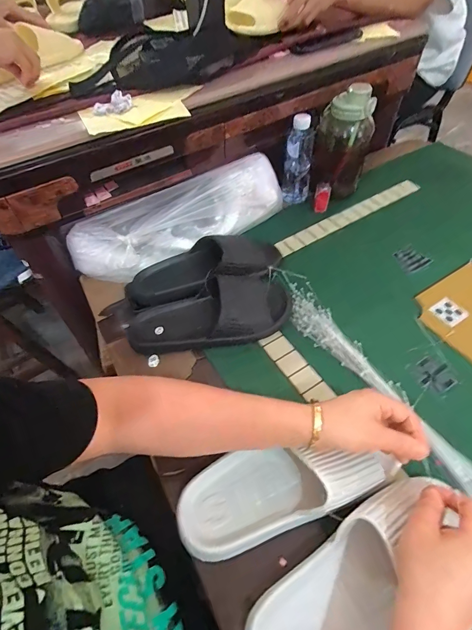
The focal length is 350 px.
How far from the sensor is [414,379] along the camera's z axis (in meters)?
0.53

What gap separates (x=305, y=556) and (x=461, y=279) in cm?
52.3

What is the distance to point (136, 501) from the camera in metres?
0.54

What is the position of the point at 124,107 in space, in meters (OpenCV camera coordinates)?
(-0.179, -0.336, 0.521)

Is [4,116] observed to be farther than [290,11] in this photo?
No

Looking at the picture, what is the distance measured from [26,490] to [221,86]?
0.63m

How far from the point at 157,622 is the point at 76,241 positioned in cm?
55.1

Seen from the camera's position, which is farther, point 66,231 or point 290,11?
point 290,11

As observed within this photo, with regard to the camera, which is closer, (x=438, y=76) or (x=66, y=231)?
(x=66, y=231)

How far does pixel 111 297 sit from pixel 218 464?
351 millimetres

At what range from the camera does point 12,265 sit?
0.72 meters

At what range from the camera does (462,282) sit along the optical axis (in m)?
0.65

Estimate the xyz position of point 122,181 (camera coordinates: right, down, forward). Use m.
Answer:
(-0.198, -0.232, 0.571)

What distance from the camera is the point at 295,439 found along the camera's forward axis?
382 millimetres

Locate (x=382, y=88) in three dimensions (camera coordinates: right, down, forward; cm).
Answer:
(33.1, -51.7, 77.4)

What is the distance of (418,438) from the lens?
0.39 m

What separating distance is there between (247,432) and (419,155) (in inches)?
35.28

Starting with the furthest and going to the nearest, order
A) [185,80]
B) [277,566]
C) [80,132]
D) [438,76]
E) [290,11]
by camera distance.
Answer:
[438,76]
[290,11]
[185,80]
[80,132]
[277,566]

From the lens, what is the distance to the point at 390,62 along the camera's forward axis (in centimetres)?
74.7

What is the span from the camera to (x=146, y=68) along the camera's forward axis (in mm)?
545

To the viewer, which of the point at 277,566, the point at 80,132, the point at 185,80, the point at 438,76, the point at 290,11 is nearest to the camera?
the point at 277,566

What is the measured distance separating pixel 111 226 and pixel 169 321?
21.8 centimetres

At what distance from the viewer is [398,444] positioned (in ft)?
1.23
